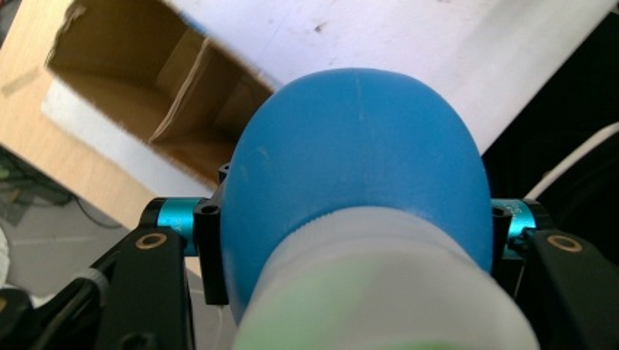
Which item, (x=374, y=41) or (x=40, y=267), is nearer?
(x=374, y=41)

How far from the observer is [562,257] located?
7.7 centimetres

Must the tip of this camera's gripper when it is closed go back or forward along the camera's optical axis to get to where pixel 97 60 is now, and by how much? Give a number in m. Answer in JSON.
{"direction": "forward", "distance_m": 0.177}

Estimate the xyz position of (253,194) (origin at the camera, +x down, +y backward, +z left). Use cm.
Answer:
(0.5, -8.5, 1.5)

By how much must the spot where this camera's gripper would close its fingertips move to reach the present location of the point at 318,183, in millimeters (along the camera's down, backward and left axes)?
(-4, 34, 8)

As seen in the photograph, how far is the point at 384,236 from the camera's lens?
0.063 metres

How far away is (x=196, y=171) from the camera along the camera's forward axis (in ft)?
0.869

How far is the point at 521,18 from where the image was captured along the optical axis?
0.362m

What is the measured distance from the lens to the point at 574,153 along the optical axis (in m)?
0.456

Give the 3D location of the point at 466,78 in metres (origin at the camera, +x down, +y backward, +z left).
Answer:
(-0.117, -0.380, -0.192)

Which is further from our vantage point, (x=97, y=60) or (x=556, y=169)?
(x=556, y=169)

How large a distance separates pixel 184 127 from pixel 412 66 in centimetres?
27.0

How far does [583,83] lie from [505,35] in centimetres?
18.3

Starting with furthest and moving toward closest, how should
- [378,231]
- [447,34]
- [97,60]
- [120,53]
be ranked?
[447,34], [120,53], [97,60], [378,231]

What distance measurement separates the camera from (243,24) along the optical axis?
0.381 metres

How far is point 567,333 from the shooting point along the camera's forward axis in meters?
0.061

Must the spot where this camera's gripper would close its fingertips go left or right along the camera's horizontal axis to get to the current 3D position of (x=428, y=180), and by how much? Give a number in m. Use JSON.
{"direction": "right", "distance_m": 0.020}

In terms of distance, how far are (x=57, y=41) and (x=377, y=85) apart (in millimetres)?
274

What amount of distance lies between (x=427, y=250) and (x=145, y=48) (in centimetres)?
37.9

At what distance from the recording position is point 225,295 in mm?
103

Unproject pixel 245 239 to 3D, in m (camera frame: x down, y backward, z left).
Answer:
(0.017, -0.083, 0.016)

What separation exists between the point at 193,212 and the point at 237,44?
1.110 ft

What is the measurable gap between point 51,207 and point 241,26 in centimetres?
139.3

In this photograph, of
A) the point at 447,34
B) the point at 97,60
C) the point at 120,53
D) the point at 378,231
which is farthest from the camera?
the point at 447,34

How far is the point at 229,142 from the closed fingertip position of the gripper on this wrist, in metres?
0.302

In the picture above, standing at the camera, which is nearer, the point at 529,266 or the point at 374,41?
the point at 529,266

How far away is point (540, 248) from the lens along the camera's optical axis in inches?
3.14
